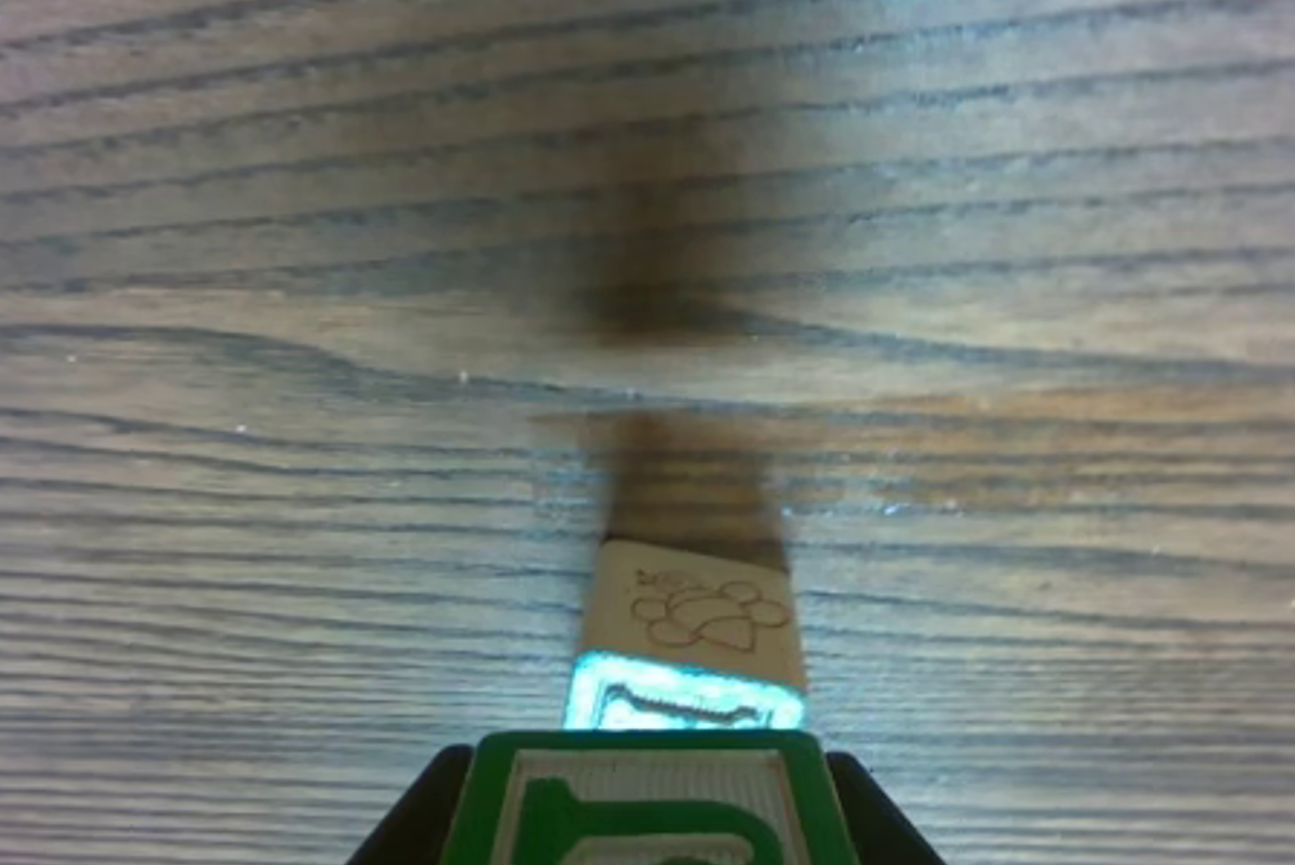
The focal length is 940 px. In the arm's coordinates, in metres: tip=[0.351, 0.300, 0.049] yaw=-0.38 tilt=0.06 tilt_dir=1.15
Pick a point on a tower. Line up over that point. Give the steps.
Tower: at (686, 629)
Spot straight below the gripper: (676, 624)
Offset right in the picture ~ 0.001 m
Offset up in the picture ~ -0.002 m
Picture right, in the arm's axes = (cos(yaw), sin(yaw)) = (cos(-0.38), sin(-0.38)) = (0.929, -0.371)
Picture up, in the arm's axes = (-sin(yaw), cos(yaw)) = (0.371, 0.929)
Move = offset right * picture right + offset up * picture up = 0.001 * (0.929, -0.371) + (-0.002) * (0.371, 0.929) = (0.000, -0.002) m
Target = tip + move = (0.351, 0.300) + (0.000, -0.002) = (0.351, 0.298) m
Distance to move = sqrt(0.000**2 + (-0.002)**2) = 0.002 m
Lined up already (within 0.02 m)? 0.002 < 0.02, so yes
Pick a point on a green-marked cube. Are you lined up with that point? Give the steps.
Green-marked cube: at (648, 843)
Spot straight below the gripper: (676, 624)
Offset right in the picture ~ -0.002 m
Offset up in the picture ~ 0.012 m, after correcting for the viewing angle (in raw pixels, the point is below the landing spot)
Picture right, in the arm's axes = (cos(yaw), sin(yaw)) = (cos(-0.38), sin(-0.38)) = (0.929, -0.371)
Picture up, in the arm's axes = (-sin(yaw), cos(yaw)) = (0.371, 0.929)
Move = offset right * picture right + offset up * picture up = -0.002 * (0.929, -0.371) + 0.012 * (0.371, 0.929) = (0.003, 0.012) m
Target = tip + move = (0.351, 0.300) + (0.003, 0.012) = (0.354, 0.312) m
Distance to move = sqrt(0.003**2 + 0.012**2) = 0.012 m
Lined up (within 0.02 m)? 0.012 < 0.02, so yes
